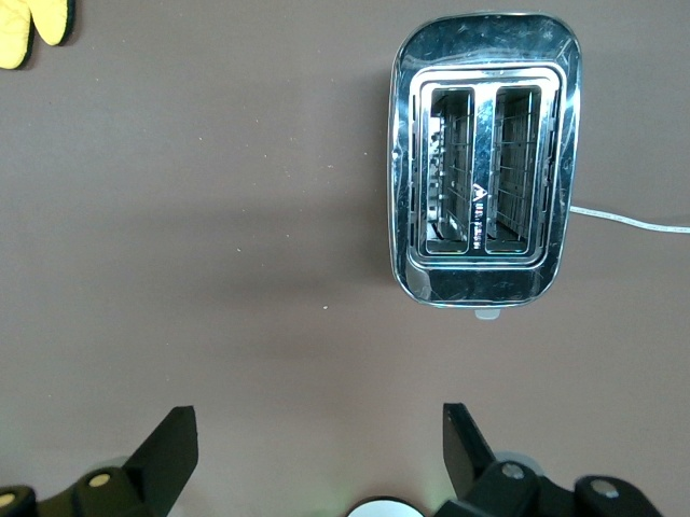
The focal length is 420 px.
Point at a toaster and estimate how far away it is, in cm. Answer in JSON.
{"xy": [485, 161], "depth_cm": 34.7}
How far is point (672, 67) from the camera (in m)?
0.47
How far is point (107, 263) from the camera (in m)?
0.61
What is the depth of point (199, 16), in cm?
50.6
